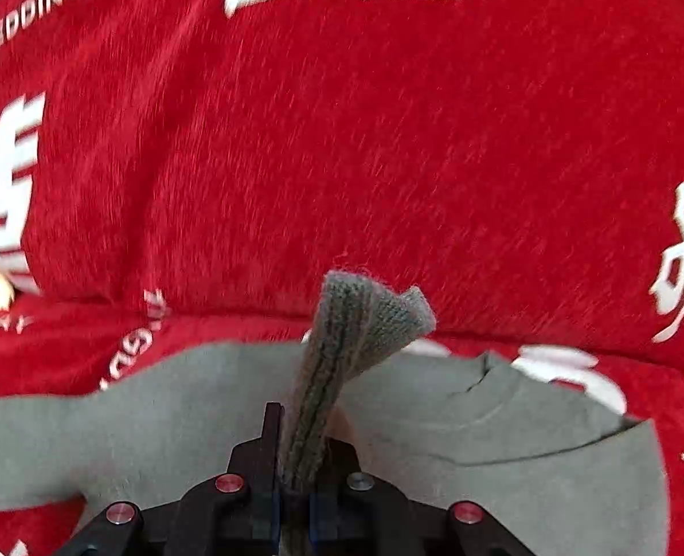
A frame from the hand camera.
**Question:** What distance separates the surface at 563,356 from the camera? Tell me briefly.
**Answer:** Somewhere near 30 cm.

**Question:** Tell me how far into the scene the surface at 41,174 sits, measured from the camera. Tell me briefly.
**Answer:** Depth: 28 cm.

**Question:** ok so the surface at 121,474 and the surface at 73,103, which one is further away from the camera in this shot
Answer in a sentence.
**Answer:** The surface at 73,103 is the more distant one.

